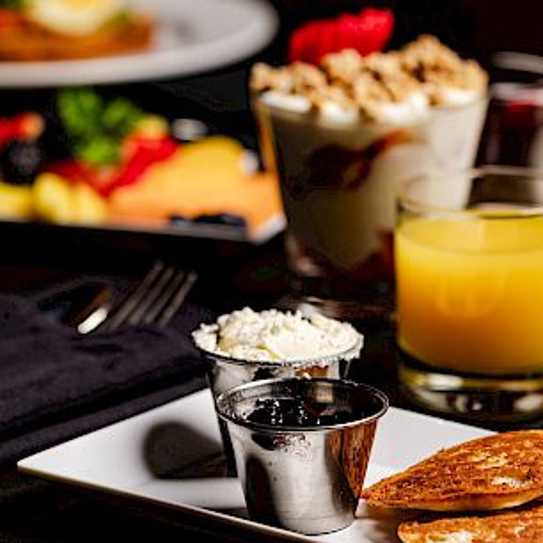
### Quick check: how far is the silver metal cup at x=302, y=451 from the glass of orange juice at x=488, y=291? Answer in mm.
181 millimetres.

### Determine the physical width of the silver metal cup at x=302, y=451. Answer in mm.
52 millimetres.

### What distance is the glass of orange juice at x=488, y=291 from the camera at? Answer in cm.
113.1 centimetres.

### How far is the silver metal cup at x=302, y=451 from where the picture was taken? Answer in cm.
97.0 centimetres.

